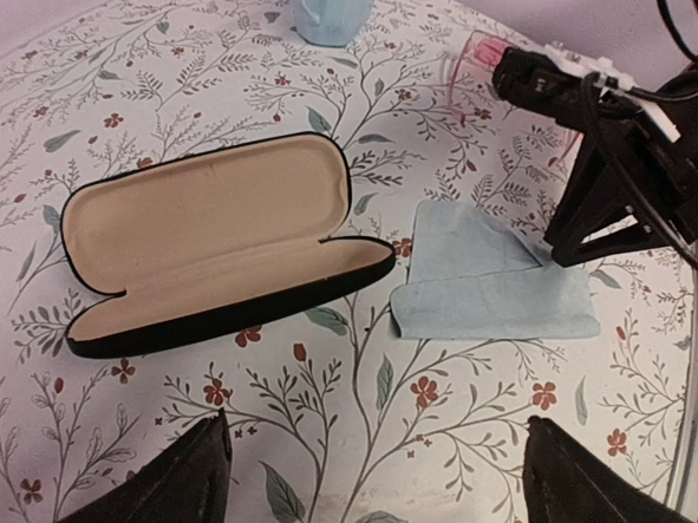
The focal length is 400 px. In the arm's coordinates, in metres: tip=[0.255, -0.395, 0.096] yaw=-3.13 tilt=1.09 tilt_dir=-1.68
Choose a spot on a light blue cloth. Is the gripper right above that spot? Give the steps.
Light blue cloth: at (481, 283)
Spot straight below the gripper: (331, 465)
Gap right in the picture ≈ 0.087 m
Gap up in the picture ≈ 0.107 m
Picture right, in the arm's axes = (cos(yaw), sin(yaw)) = (cos(-3.13), sin(-3.13)) = (-1.000, -0.012)
Picture up, in the arm's axes = (-sin(yaw), cos(yaw)) = (0.012, -1.000)
Move = gap right × picture right + gap up × picture up = 0.087 × (-1.000, -0.012) + 0.107 × (0.012, -1.000) = (-0.086, -0.108) m
New position = tip + move = (0.255, -0.395) + (-0.086, -0.108) = (0.169, -0.503) m
Distance to move = √((-0.086)² + (-0.108)²) = 0.138 m
Lined up (within 0.02 m)? 0.138 ≥ 0.02, so no
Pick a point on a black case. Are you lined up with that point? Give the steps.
Black case: at (206, 246)
Spot straight below the gripper: (331, 465)
Gap right in the picture ≈ -0.074 m
Gap up in the picture ≈ 0.102 m
Picture right, in the arm's axes = (cos(yaw), sin(yaw)) = (cos(-3.13), sin(-3.13)) = (-1.000, -0.012)
Picture up, in the arm's axes = (-sin(yaw), cos(yaw)) = (0.012, -1.000)
Move = gap right × picture right + gap up × picture up = -0.074 × (-1.000, -0.012) + 0.102 × (0.012, -1.000) = (0.075, -0.101) m
New position = tip + move = (0.255, -0.395) + (0.075, -0.101) = (0.330, -0.496) m
Distance to move = √(0.075² + (-0.101)²) = 0.126 m
Lined up (within 0.02 m)? 0.126 ≥ 0.02, so no
